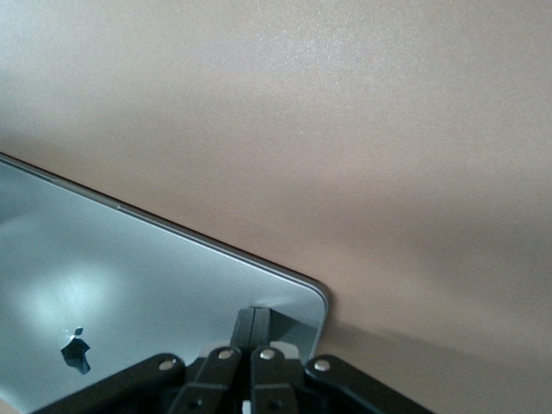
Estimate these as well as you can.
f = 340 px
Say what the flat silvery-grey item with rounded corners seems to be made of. Smooth metal, likely aluminium
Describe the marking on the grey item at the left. It has a dark, shiny apple-shaped logo with a bite taken out of it.
distance the surface at (x=154, y=111) and the point seen at (x=155, y=277) approximately 8.8 centimeters
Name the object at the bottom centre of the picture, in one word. Gripper
Give the depth of the surface at (x=182, y=186) relative to the camera. approximately 17.4 centimeters
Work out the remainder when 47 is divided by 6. The remainder is 5, because 6 times 7 is 42.
